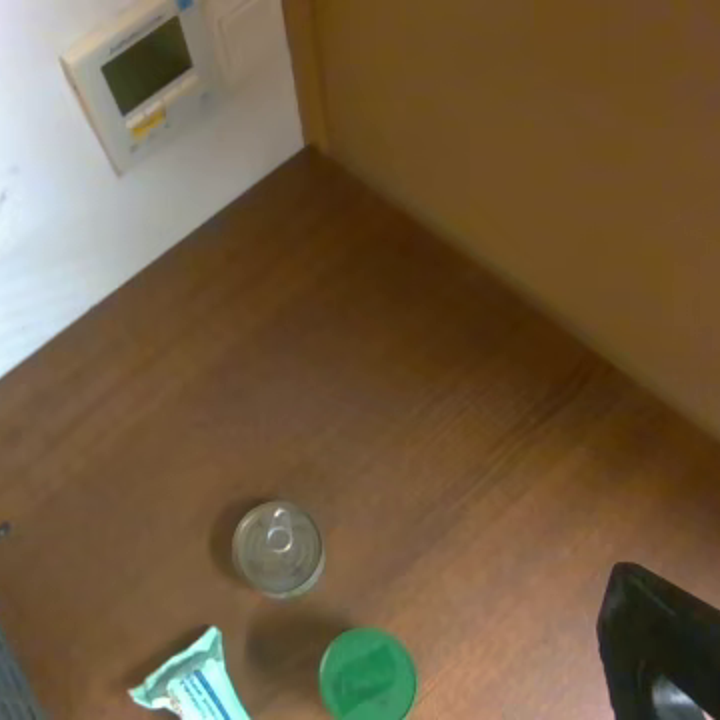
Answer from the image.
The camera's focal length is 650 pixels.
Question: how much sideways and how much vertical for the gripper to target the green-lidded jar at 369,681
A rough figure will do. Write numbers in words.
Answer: right: sixty-three millimetres, down: three hundred five millimetres

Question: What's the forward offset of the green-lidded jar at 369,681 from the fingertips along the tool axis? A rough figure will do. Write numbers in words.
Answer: two hundred thirty-two millimetres

